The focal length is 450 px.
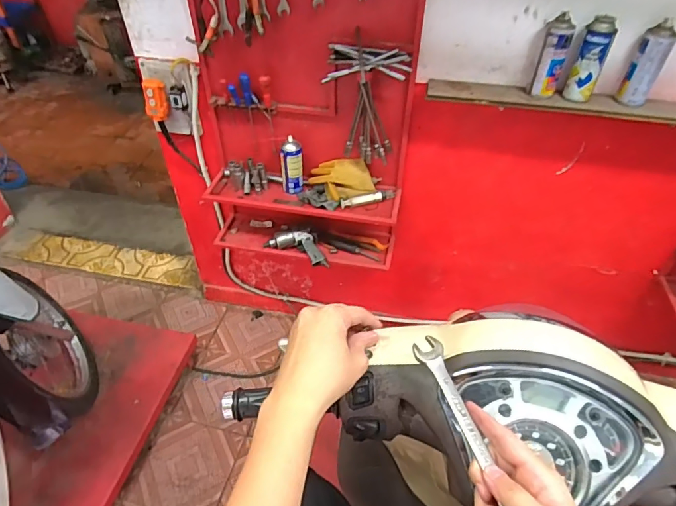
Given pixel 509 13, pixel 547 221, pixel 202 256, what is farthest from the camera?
pixel 202 256

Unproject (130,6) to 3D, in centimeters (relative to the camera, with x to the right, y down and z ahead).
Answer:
(-54.0, -64.0, 116.7)

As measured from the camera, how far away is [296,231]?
58.12 inches

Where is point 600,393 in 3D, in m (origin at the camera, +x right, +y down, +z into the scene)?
(0.251, 0.135, 0.430)

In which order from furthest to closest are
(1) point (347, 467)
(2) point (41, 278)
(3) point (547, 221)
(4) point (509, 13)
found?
(2) point (41, 278)
(3) point (547, 221)
(4) point (509, 13)
(1) point (347, 467)

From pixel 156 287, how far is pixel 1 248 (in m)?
0.788

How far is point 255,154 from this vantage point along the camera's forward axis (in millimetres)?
1406

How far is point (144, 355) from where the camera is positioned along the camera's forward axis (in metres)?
1.671

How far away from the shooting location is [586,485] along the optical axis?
1.381ft

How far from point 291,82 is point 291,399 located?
998mm

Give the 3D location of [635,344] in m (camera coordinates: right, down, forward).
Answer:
(1.092, 0.337, 1.651)

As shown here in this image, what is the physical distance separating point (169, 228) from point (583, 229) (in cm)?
178.3

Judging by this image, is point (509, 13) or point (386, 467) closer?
point (386, 467)

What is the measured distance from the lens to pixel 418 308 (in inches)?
67.53

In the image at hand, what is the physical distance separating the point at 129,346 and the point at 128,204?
1.008 meters

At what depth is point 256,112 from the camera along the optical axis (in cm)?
128.4

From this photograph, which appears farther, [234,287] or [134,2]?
[234,287]

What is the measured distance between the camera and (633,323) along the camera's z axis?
1.596 meters

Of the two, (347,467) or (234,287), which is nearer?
(347,467)

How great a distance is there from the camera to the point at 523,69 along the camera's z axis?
109.2 centimetres

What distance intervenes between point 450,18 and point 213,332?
142.3 cm

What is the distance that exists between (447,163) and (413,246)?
334 millimetres

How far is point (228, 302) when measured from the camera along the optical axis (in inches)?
77.08
